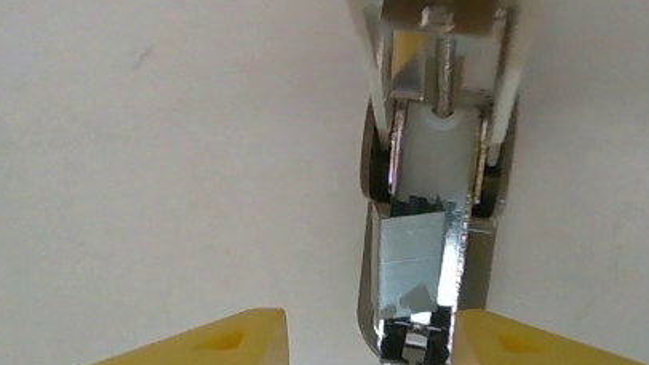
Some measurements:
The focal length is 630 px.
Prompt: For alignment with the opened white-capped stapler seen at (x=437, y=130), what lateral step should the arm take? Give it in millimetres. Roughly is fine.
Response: Right 12 mm.

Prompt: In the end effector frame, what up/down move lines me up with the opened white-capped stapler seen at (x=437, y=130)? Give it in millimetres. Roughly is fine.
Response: Up 19 mm.

